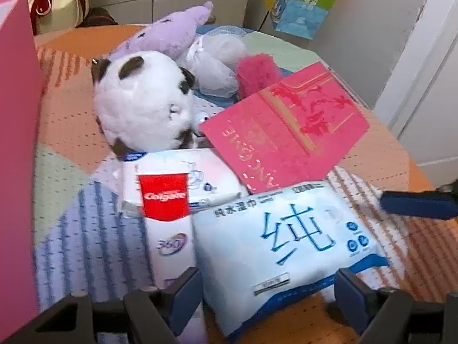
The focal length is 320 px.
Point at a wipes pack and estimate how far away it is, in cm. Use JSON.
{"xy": [288, 252], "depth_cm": 18.3}
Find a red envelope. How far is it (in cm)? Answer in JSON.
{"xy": [288, 137], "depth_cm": 25.3}
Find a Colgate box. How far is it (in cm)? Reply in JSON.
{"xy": [167, 210], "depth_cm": 18.6}
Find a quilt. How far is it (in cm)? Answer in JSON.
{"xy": [67, 141], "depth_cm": 22.6}
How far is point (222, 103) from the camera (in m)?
0.288
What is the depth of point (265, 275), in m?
0.172
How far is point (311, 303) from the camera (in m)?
0.196
